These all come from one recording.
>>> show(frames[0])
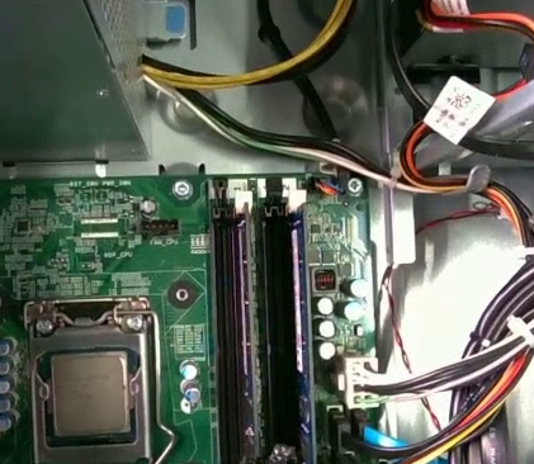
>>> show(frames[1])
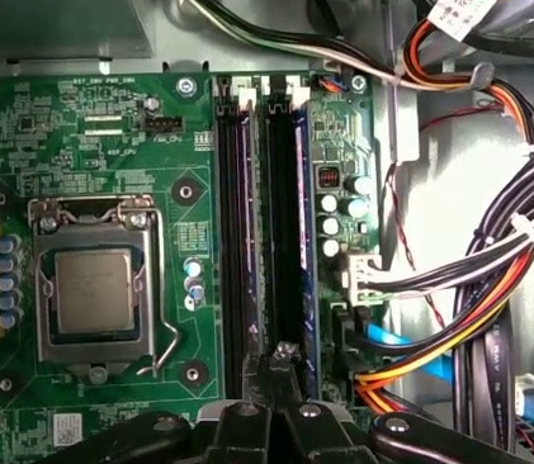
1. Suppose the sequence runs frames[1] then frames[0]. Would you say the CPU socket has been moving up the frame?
no
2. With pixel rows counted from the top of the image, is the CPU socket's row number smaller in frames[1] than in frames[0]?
yes
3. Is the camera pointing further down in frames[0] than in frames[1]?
no
